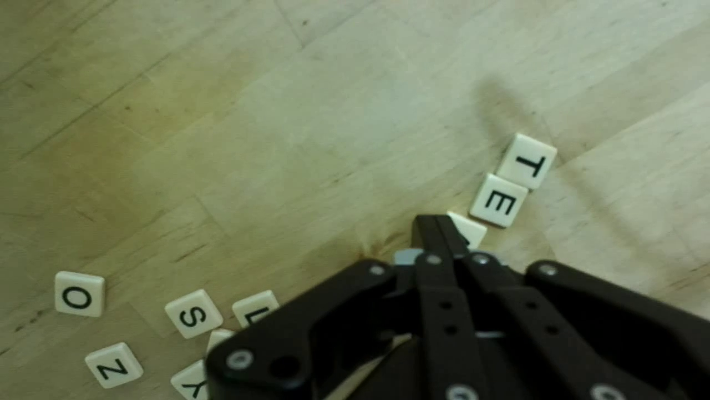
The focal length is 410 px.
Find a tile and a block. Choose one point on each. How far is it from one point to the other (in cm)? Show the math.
Tile: at (80, 288), depth ~ 17.2 cm
Block: at (114, 365), depth ~ 18.5 cm
Offset across the image ~ 3.9 cm
Depth offset = 18.5 - 17.2 = 1.3 cm
Straight-line distance = sqrt(offset across the image**2 + depth offset**2) = sqrt(3.9**2 + 1.3**2) = 4.1 cm
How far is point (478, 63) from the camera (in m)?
0.15
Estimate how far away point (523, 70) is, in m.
0.15
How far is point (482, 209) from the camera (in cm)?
17.1
